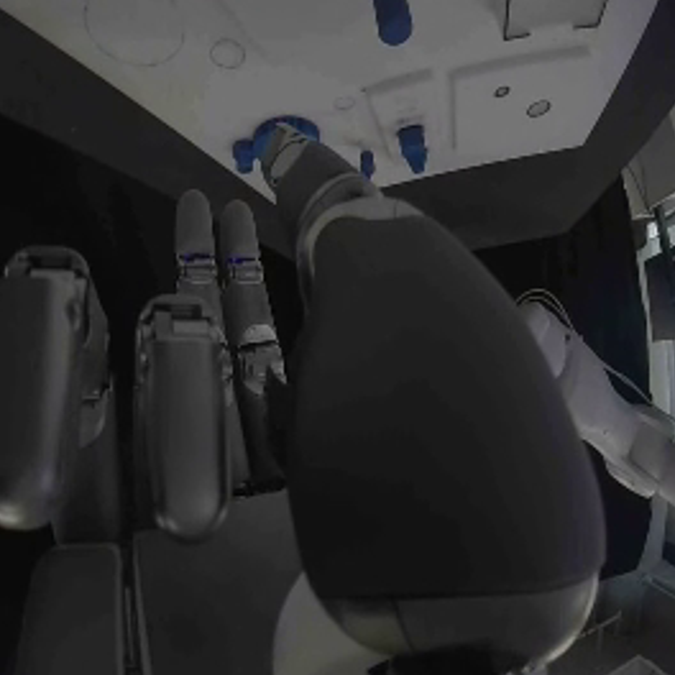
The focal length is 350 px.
> What distance is the point at column 57, row 106 from the camera at? Roughly is fine. Spell it out.
Eighteen centimetres.
> Tell me how far it is between the point at column 57, row 106 and the point at column 111, row 93. Roughly is fine. Spell it out.
Five centimetres.
> From the camera's point of view, which is nearer: the point at column 111, row 93 or the point at column 576, row 180?
The point at column 111, row 93.
> The point at column 563, row 226 is how far from the camera? Roughly is fine. Spell it out.
Sixty-three centimetres.
> Estimate how far from the lens the point at column 239, row 3 is. Roughly is fine. Spell it out.
Fourteen centimetres.
> Of the point at column 241, row 37 and the point at column 458, row 159, which has the smaller depth?
The point at column 241, row 37.
> Between the point at column 458, row 159 and the point at column 563, row 226, what's the distance? Roughly is fine. Spell it out.
Forty-five centimetres.
